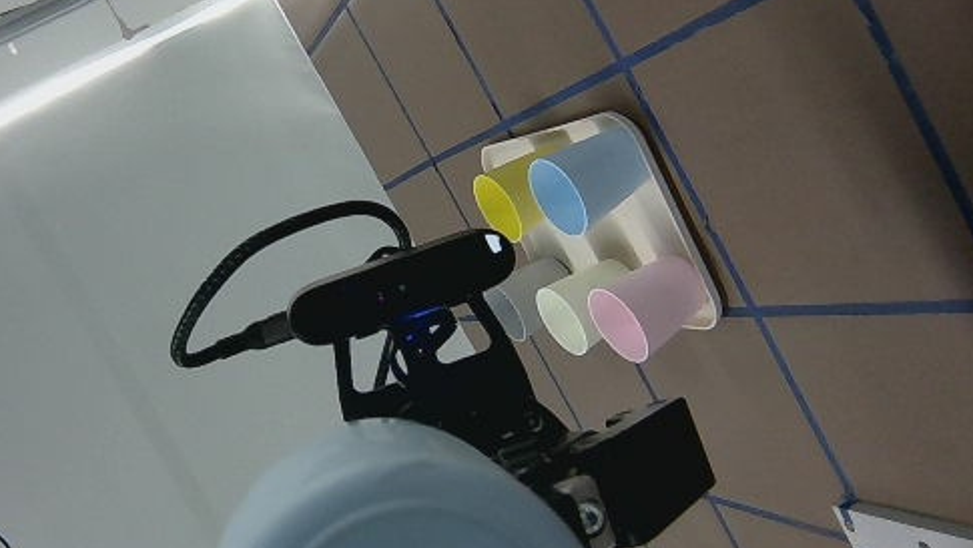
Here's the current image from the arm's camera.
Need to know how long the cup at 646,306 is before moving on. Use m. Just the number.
0.10
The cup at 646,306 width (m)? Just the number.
0.07
